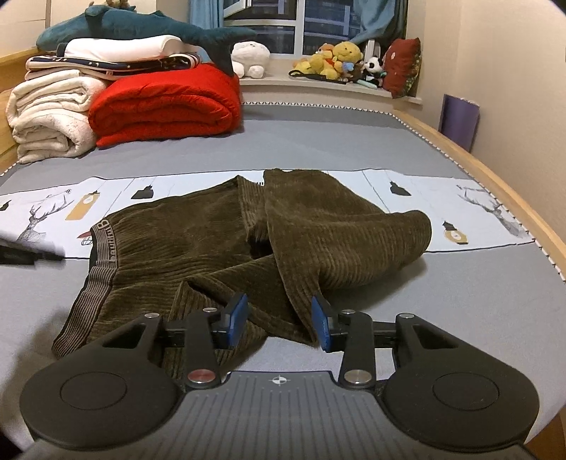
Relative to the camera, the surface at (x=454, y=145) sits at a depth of 898 millimetres.
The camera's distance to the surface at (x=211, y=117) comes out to 846 millimetres.
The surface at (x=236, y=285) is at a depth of 316 millimetres.
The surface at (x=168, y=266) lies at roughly 366 millimetres from the camera.
